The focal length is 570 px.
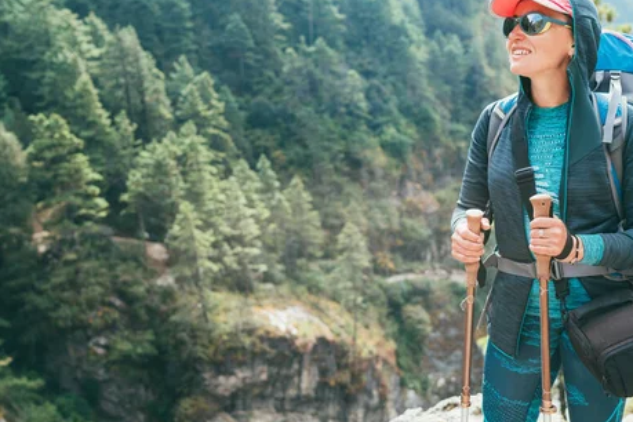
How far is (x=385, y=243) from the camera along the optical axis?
39.0 meters

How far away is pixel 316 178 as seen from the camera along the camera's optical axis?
1528 inches

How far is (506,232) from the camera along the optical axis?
251 cm

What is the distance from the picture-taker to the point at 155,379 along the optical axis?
2503 cm

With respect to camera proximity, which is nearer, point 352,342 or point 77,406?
point 77,406

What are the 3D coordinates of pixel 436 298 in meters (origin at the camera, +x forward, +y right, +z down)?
(37.28, 7.86, 5.72)

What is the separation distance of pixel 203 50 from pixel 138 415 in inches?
1032

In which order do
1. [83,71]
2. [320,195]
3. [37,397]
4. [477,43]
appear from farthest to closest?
[477,43] > [320,195] > [83,71] > [37,397]

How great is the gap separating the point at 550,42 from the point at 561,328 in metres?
1.23

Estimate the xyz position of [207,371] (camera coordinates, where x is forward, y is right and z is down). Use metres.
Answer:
(24.90, -4.61, 6.83)

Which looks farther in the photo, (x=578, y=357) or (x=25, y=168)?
(x=25, y=168)

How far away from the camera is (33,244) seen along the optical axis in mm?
23819

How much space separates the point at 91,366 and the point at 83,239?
5.26 metres

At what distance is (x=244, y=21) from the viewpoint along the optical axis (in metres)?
42.4

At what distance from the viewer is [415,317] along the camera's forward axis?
113 ft

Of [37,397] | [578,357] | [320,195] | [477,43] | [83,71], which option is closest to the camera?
[578,357]

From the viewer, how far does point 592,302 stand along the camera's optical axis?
2.28 m

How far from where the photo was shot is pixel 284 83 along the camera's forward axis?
41429mm

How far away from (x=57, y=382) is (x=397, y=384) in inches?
680

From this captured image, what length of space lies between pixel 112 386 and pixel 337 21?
33751 millimetres

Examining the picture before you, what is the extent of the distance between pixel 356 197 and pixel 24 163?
21098 millimetres

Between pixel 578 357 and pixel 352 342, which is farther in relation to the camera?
pixel 352 342

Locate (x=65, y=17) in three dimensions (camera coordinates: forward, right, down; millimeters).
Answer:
(30616, -13241, -10257)
